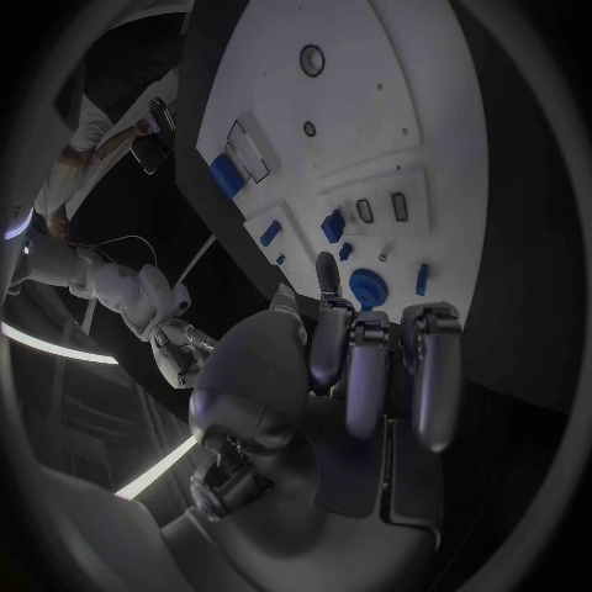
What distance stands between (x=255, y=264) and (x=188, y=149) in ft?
1.132

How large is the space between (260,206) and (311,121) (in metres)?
0.172

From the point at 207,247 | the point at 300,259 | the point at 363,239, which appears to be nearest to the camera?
the point at 363,239

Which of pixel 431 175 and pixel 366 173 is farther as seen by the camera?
pixel 366 173

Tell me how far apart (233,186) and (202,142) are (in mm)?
108

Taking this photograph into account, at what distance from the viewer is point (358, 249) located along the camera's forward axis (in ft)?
0.685

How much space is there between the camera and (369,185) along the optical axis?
0.435ft

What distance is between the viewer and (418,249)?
0.148m

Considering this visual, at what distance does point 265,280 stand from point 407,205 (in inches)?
20.13

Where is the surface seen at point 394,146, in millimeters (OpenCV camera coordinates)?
(73, -92, 95)

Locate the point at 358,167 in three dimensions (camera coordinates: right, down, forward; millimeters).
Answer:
(56, -99, 134)

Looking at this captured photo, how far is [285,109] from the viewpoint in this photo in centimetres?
12.5

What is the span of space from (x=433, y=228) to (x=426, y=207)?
0.025 meters

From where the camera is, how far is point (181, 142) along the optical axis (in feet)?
0.856

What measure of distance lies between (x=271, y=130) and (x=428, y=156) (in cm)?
16.1

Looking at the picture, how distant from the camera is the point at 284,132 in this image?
5.90 inches

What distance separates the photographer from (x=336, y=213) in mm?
174

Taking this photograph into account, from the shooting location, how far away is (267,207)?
10.44 inches

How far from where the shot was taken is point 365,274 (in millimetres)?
219

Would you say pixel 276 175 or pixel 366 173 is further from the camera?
pixel 276 175

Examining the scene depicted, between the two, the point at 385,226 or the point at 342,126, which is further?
the point at 385,226

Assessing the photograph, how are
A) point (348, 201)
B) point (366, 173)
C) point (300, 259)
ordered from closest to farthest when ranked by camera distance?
point (366, 173)
point (348, 201)
point (300, 259)

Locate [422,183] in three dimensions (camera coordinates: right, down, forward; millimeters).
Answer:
(98, -72, 99)
